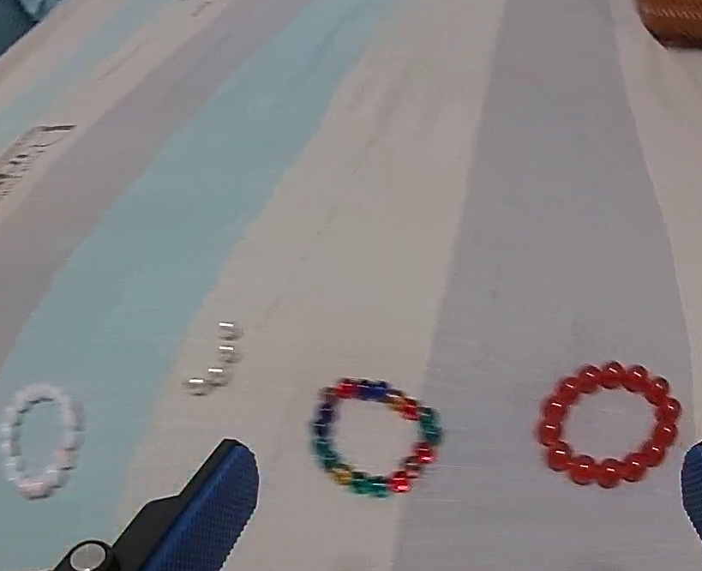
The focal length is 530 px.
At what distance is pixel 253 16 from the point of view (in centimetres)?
70.2

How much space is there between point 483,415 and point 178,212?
0.933ft

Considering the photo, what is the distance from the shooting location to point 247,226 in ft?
1.254

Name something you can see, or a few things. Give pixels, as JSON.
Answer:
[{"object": "red bead bracelet", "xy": [609, 425]}, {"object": "multicolour bead bracelet", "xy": [375, 438]}]

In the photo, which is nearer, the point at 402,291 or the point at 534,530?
the point at 534,530

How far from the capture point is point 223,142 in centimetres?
47.1

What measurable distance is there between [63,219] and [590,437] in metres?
0.455

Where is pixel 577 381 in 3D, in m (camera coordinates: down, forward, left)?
(0.050, 0.255, -0.117)

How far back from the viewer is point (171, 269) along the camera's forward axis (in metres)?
0.362

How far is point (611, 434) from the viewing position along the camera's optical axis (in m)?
0.235

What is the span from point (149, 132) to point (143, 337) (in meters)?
0.282

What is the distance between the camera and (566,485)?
0.223m

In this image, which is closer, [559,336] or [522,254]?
[559,336]

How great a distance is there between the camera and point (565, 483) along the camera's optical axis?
0.225m

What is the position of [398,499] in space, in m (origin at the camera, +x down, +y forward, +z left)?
(0.100, 0.234, -0.019)

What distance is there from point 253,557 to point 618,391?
0.205m

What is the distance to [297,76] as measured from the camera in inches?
21.44

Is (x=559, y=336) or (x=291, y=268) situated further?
(x=291, y=268)
